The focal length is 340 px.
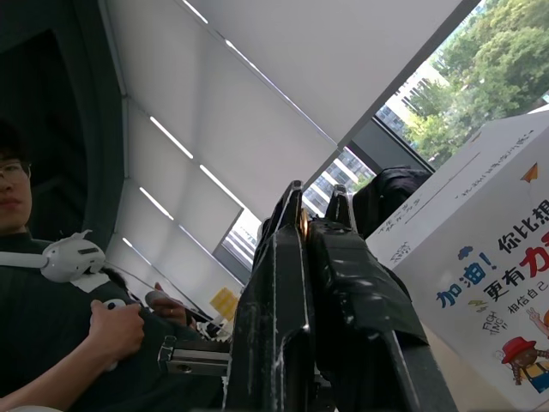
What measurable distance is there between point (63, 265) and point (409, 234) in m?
0.667

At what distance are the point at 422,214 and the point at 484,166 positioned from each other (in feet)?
0.184

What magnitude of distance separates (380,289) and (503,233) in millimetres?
197

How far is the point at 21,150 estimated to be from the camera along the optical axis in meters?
0.776

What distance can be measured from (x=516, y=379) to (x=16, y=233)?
2.880 feet

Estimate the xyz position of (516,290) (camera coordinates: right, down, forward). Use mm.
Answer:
(159, 53, 212)

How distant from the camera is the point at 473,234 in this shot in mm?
216

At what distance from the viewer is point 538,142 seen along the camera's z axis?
7.82 inches

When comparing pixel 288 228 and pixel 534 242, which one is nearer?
pixel 288 228

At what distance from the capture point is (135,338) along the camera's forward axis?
24.07 inches

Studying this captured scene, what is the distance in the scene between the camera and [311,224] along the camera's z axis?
87 millimetres

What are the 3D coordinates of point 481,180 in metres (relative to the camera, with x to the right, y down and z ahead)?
(0.140, -0.017, 0.218)

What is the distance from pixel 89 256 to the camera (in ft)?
2.333

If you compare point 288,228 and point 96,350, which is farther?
point 96,350

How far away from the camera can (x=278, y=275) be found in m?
0.064

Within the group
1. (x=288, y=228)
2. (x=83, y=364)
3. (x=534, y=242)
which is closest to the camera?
(x=288, y=228)

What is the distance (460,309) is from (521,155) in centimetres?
10.5

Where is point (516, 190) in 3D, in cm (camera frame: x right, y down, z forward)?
(15.3, -1.0, 20.5)

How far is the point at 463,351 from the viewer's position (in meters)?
0.227

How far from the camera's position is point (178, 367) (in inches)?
4.67

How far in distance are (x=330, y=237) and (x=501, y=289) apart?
201 millimetres

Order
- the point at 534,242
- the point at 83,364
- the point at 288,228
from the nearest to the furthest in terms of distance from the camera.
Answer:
1. the point at 288,228
2. the point at 534,242
3. the point at 83,364

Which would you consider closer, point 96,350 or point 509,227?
point 509,227
